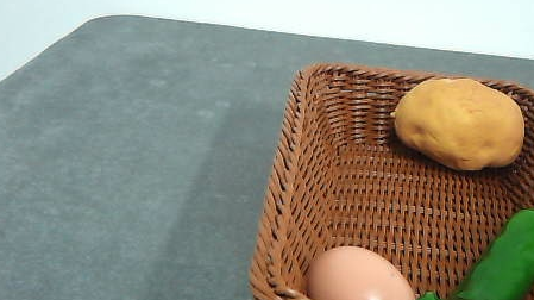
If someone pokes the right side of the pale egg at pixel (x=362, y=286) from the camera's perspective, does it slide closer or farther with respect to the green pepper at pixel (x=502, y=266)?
farther
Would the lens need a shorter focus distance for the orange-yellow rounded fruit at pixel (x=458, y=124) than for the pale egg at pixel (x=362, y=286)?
no
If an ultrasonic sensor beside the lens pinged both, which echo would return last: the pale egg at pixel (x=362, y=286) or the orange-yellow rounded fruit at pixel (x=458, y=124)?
the orange-yellow rounded fruit
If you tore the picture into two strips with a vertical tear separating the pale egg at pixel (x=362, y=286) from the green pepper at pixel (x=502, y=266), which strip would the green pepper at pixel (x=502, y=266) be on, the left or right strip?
right
